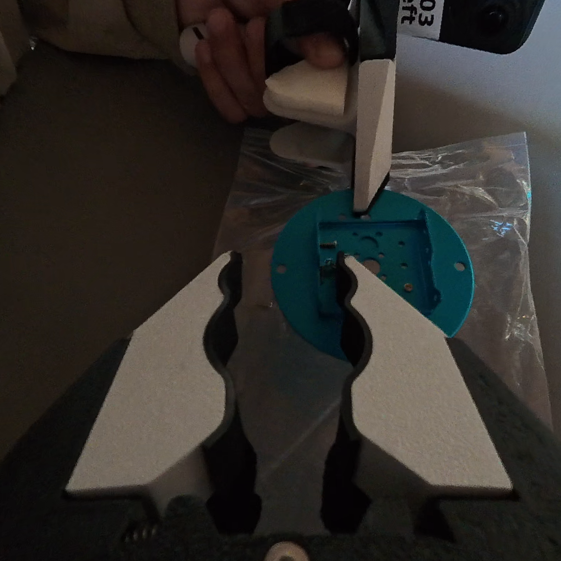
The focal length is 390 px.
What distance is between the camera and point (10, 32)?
25.8 cm

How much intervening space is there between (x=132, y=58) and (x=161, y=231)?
5.73 inches

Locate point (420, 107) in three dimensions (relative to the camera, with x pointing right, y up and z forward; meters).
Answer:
(0.101, 0.122, 0.280)

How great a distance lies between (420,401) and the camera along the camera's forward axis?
7.5 centimetres

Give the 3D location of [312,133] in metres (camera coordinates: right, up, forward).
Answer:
(0.018, 0.077, 0.212)

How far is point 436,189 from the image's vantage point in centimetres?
24.1

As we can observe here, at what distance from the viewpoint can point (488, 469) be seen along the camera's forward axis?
0.062 meters

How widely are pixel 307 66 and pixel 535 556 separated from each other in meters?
0.196

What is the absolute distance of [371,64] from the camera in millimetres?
169

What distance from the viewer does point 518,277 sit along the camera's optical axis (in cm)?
20.5

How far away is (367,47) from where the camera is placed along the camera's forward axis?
17.1cm

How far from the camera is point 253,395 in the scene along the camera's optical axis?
0.185 m

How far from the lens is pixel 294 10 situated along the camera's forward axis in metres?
0.179

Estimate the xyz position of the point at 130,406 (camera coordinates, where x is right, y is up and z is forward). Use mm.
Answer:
(-29, -25, 76)

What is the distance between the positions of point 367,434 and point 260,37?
0.210m
